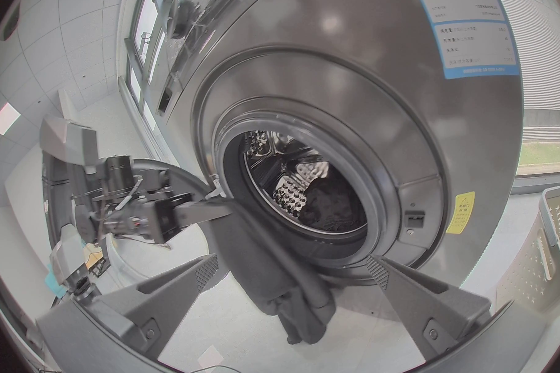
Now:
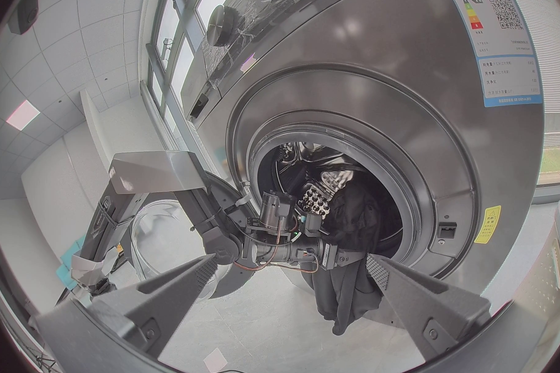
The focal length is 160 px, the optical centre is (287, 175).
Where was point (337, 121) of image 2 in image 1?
[289, 107]
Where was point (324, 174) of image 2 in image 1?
[299, 166]
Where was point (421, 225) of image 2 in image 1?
[386, 214]
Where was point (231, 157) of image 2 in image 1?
[198, 150]
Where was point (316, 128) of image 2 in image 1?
[267, 115]
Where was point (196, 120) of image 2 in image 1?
[164, 114]
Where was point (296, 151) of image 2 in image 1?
[271, 144]
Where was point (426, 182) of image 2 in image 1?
[386, 167]
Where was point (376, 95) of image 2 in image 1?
[323, 75]
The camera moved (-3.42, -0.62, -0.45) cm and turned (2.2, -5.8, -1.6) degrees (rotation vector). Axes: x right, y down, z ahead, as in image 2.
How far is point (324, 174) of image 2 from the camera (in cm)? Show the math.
In image 1: (299, 166)
Lens distortion: small
Corrected for the turn = (299, 166) rotated by (-2.2, 5.8, 1.6) degrees = (316, 173)
Parallax in x = 316 - 324 = -8 px, too small to triangulate
Depth ≈ 59.4 cm
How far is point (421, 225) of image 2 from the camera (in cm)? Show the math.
In image 1: (386, 214)
Lens distortion: too large to triangulate
Depth ≈ 15.2 cm
